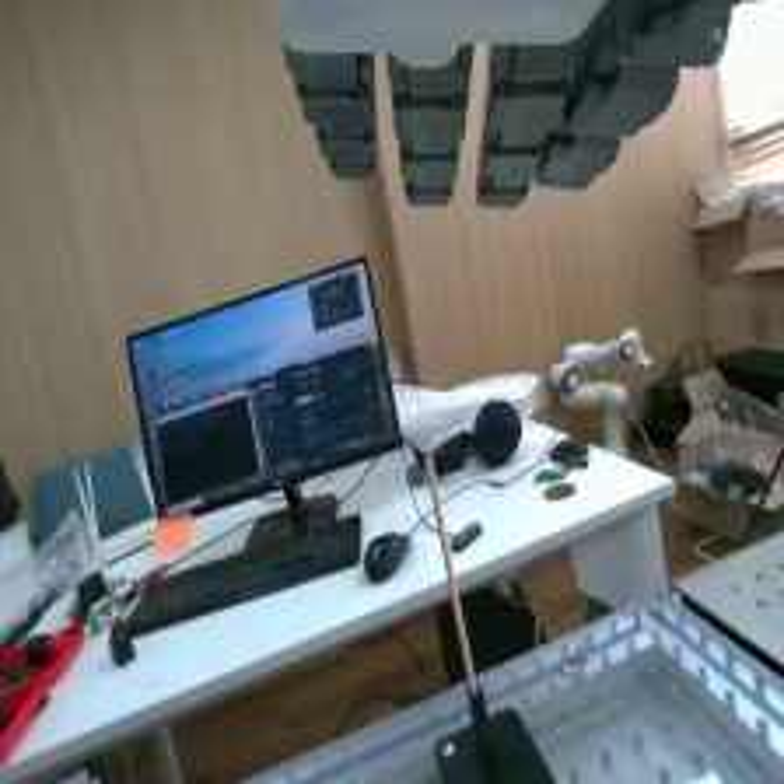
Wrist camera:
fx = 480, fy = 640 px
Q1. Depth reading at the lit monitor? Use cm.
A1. Approx. 105.4 cm.

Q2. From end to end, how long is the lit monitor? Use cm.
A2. Approx. 54.4 cm.

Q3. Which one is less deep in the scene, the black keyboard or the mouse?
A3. The mouse.

